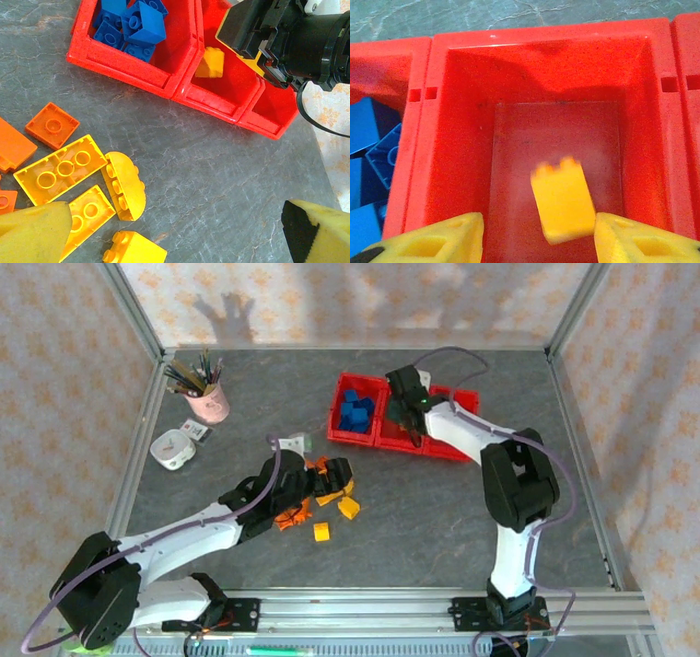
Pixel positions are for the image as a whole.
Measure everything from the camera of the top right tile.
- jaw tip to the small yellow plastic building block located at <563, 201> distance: 3.2 centimetres
